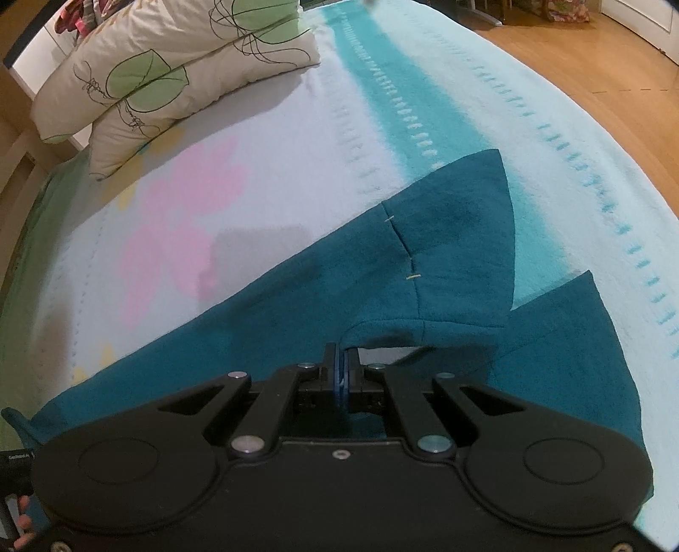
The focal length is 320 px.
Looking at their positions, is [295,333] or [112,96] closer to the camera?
[295,333]

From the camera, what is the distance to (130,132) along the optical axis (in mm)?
466

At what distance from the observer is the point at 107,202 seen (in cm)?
49.3

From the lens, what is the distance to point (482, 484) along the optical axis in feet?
0.14

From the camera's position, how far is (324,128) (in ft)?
1.20

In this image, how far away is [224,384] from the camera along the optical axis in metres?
0.08

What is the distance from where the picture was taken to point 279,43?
402 mm

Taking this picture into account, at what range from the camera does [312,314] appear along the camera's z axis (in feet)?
0.74

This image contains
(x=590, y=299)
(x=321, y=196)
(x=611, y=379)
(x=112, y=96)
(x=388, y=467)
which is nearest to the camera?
(x=388, y=467)

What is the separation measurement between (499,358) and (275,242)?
0.23 m

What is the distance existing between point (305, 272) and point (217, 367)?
0.10 metres

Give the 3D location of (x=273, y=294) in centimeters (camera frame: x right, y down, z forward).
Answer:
(-5.6, 0.7, 24.0)

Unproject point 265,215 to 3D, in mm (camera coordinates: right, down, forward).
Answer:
(-88, -76, 330)

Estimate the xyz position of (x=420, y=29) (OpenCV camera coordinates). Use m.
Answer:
(0.138, -0.481, 0.440)

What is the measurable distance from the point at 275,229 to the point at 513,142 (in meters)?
0.27

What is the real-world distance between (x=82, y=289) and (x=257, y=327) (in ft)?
1.36

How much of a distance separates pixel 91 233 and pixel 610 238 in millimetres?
785

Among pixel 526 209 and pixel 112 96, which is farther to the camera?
pixel 112 96

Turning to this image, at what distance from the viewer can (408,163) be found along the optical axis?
12.05 inches

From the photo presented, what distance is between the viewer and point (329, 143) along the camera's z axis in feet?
1.15

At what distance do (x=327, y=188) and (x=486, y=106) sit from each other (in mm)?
223

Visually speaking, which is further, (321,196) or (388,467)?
(321,196)

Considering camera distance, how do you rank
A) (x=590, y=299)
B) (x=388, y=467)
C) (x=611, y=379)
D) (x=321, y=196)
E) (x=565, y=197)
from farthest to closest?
(x=321, y=196) → (x=565, y=197) → (x=590, y=299) → (x=611, y=379) → (x=388, y=467)
